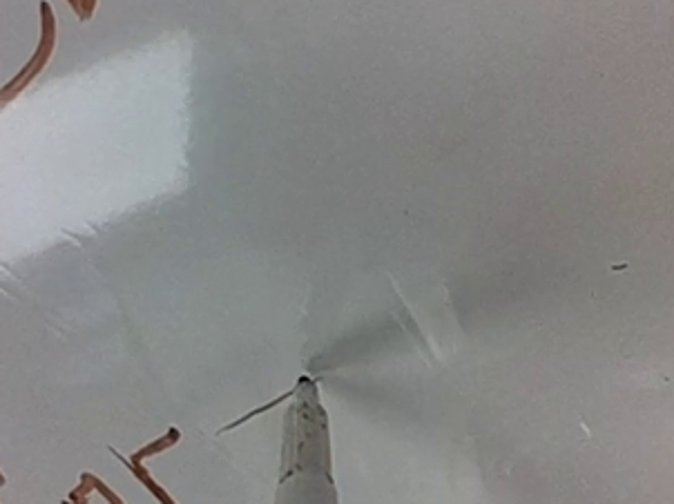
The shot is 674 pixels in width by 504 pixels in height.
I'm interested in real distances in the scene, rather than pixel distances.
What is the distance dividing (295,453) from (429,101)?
6.2 centimetres

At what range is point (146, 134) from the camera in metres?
0.13

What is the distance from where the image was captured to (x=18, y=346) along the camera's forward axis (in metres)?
0.15

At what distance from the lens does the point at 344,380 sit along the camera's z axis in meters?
0.15

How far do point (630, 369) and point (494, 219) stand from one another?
0.04 metres

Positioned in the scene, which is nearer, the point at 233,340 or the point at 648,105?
the point at 648,105

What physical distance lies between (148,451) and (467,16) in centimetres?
11.1

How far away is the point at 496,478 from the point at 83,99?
0.377 feet

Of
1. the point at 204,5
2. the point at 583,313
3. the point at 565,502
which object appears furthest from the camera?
the point at 565,502

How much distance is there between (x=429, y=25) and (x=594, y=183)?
0.134 feet

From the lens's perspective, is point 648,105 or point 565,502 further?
point 565,502

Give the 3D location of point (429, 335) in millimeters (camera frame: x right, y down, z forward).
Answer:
(18, 16, 146)

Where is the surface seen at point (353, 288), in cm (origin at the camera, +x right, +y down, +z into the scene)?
(0.3, 0.7, 14.3)

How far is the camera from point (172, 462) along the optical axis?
16.2 centimetres

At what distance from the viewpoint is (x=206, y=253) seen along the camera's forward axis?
14.1 centimetres

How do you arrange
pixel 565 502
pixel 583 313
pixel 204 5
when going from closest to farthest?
pixel 204 5 → pixel 583 313 → pixel 565 502

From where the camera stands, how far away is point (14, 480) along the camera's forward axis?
0.17 meters

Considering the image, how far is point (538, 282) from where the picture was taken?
14.1 cm

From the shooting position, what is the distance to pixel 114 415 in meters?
0.16

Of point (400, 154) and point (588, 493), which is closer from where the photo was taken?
point (400, 154)

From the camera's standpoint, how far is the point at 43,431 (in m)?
0.16

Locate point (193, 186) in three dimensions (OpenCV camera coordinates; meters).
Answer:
(-0.026, -0.012, 0.136)

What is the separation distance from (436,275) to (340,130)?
33mm
